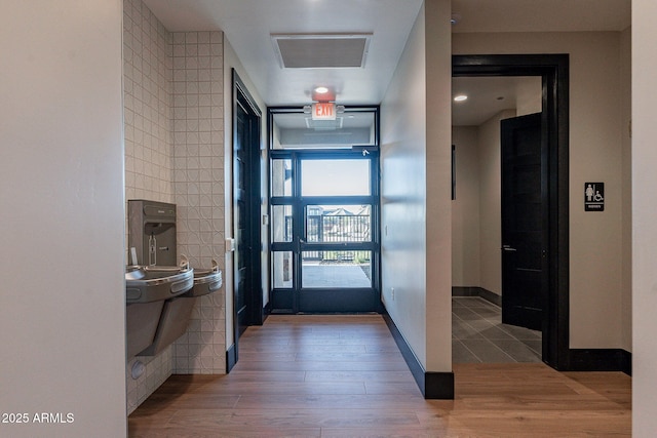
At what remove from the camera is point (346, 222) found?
4539 mm

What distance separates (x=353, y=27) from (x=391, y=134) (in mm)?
1263

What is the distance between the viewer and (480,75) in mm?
2734

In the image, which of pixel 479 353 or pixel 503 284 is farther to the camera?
pixel 503 284

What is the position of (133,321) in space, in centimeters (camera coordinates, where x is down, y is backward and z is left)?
(54, -178, 102)

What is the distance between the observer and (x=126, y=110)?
2.09 m

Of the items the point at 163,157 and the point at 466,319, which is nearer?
the point at 163,157

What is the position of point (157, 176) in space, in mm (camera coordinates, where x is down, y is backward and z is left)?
(-310, -2498, 1260)

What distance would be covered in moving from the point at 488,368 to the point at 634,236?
238cm

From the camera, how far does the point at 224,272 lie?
2684mm

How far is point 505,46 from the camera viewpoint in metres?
2.68

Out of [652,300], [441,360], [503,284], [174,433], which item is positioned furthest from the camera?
[503,284]

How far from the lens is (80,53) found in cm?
75

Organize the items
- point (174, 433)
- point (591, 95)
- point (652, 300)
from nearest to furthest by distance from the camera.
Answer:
point (652, 300), point (174, 433), point (591, 95)

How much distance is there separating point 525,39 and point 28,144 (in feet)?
10.6

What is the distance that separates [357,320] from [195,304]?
2126mm

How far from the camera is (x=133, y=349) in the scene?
184 cm

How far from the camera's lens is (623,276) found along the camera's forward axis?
268 centimetres

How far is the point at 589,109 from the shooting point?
2711 mm

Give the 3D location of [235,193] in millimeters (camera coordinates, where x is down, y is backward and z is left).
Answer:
(-227, -2996, 821)

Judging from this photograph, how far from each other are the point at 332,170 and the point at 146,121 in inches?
102

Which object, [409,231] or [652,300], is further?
[409,231]

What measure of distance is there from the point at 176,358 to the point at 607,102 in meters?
3.99
